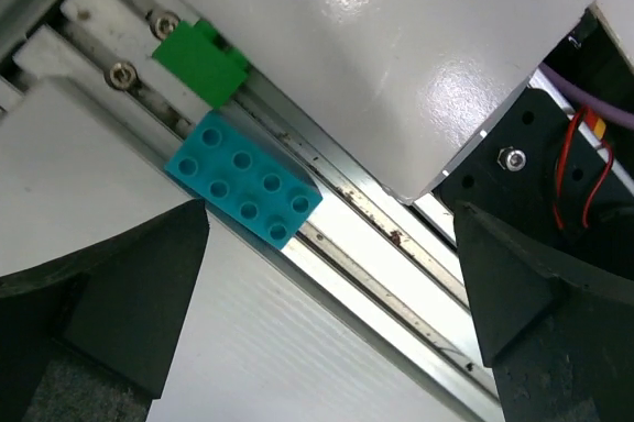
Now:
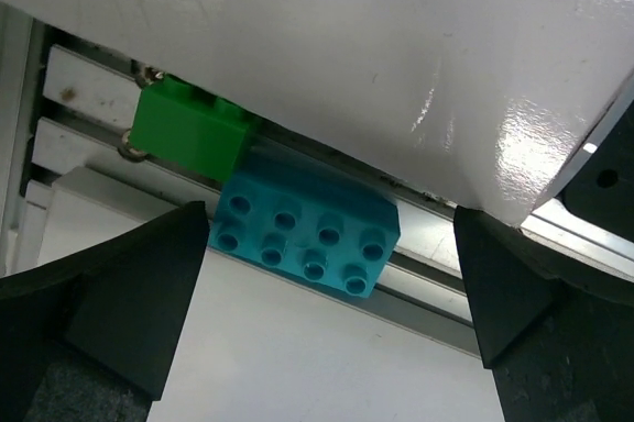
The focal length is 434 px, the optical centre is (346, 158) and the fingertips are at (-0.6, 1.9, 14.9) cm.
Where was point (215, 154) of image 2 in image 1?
[219, 86]
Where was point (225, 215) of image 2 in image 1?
[194, 142]
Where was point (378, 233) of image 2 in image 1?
[306, 191]
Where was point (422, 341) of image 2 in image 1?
[312, 304]
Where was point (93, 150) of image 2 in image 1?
[81, 67]
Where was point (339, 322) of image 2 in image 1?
[247, 269]
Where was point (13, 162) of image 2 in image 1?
out of view
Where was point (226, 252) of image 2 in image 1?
[177, 177]
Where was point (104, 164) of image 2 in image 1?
[85, 83]
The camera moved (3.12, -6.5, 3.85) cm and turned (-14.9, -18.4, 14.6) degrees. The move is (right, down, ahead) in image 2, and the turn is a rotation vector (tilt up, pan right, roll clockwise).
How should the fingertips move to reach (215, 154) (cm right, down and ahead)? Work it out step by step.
Same point in image 1: (219, 86)
Lens distortion: small
With the camera's turn undone = (219, 86) rotated by (14.9, 18.4, -14.6) degrees = (328, -12)
Shift in y = -12 − 154 = -166 px
Pixels from centre = -12 − 158 = -170 px
Depth = (focal length × move down − pixels from centre × move ahead) ÷ shift = (434 × (-6.5) − (-170) × 3.85) ÷ (-166) = (-2821 − (-654.5)) ÷ (-166) = -2166.5 ÷ (-166) = 13.1 cm
Right of the camera = (x − centre x) × depth ÷ focal length = (215 − 346) × 13.1 ÷ 434 = -4.0 cm
Down from the camera = (y − centre y) × depth ÷ focal length = (154 − 158) × 13.1 ÷ 434 = -0.1 cm
From the fingertips = (right, down, depth) − fingertips = (-4.0, -0.1, 13.1) − (-0.6, 1.9, 14.9) = (-3.4, -2.0, -1.8) cm
Would closing now pinch that exact spot? no
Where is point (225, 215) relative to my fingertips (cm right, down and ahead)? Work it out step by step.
Same point in image 1: (194, 142)
Lens distortion: small
With the camera's turn undone = (194, 142) rotated by (14.9, 18.4, -14.6) degrees = (322, 51)
Shift in y = 51 − 215 = -164 px
Pixels from centre = 51 − 158 = -107 px
Depth = (focal length × move down − pixels from centre × move ahead) ÷ shift = (434 × (-6.5) − (-107) × 3.85) ÷ (-164) = (-2821 − (-411.95)) ÷ (-164) = -2409.05 ÷ (-164) = 14.7 cm
Right of the camera = (x − centre x) × depth ÷ focal length = (225 − 346) × 14.7 ÷ 434 = -4.1 cm
Down from the camera = (y − centre y) × depth ÷ focal length = (215 − 158) × 14.7 ÷ 434 = 1.9 cm
From the fingertips = (right, down, depth) − fingertips = (-4.1, 1.9, 14.7) − (-0.6, 1.9, 14.9) = (-3.5, 0.0, -0.2) cm
Would closing now pinch that exact spot? maybe
